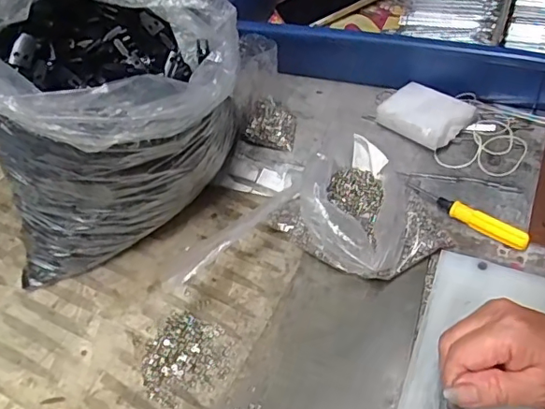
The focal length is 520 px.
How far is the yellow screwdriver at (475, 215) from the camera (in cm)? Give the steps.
Edge pixels: (411, 187), (529, 242)
Real size across the line of sight ~ 11.6 cm
Apparent size = sqrt((529 - 411)**2 + (242 - 187)**2) = 130 px
Depth = focal length * real size / apparent size = 520 * 11.6 / 130 = 46.4 cm
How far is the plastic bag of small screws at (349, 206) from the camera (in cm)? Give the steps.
Edge pixels: (310, 159), (404, 271)
Real size across the line of sight ~ 12.8 cm
Apparent size = sqrt((404 - 310)**2 + (271 - 159)**2) = 146 px
Depth = focal length * real size / apparent size = 520 * 12.8 / 146 = 45.6 cm
